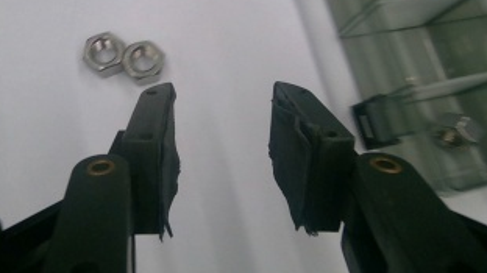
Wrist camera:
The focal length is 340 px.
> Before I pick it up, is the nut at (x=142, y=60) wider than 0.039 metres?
No.
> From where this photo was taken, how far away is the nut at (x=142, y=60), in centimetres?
Around 19 centimetres.
